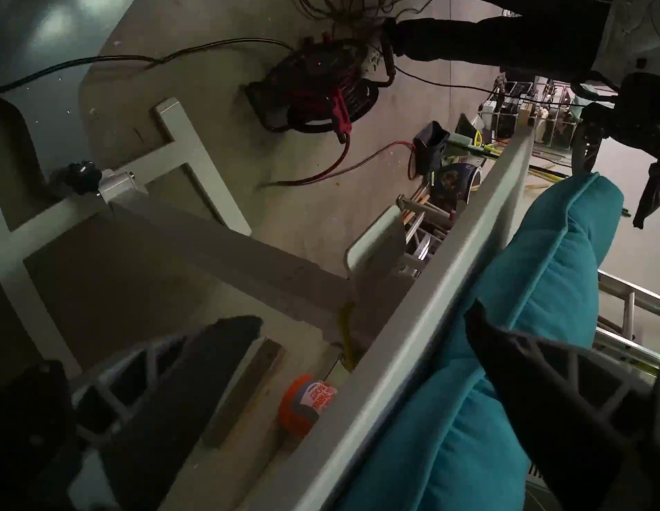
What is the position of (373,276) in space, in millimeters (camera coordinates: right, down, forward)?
(35, 17, 274)

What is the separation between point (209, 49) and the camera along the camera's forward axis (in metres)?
0.79

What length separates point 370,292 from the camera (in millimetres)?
274

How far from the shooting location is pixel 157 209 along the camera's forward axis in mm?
542

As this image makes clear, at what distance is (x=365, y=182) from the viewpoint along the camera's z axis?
159.4 centimetres

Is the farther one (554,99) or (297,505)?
(554,99)

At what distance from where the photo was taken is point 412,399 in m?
0.19

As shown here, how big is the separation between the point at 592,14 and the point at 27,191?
142.0 centimetres

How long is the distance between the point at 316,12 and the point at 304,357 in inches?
55.02

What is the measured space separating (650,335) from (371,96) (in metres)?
1.96

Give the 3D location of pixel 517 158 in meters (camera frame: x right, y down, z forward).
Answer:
(0.200, -0.103, 0.331)

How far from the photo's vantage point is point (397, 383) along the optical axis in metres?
0.18

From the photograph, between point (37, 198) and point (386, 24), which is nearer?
point (37, 198)

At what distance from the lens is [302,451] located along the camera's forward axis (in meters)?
0.14

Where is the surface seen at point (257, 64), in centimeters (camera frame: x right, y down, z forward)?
(-21.4, -54.5, 92.0)

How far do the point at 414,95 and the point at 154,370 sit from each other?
6.441ft

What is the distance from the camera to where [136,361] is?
0.262 feet

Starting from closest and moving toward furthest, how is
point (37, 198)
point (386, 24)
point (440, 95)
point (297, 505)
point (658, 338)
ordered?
point (297, 505)
point (37, 198)
point (386, 24)
point (658, 338)
point (440, 95)

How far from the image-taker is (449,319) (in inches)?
9.32

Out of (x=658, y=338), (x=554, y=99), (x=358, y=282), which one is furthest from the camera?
(x=554, y=99)

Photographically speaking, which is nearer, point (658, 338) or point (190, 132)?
point (190, 132)

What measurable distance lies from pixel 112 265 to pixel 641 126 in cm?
100.1

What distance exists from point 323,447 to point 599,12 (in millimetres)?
1175
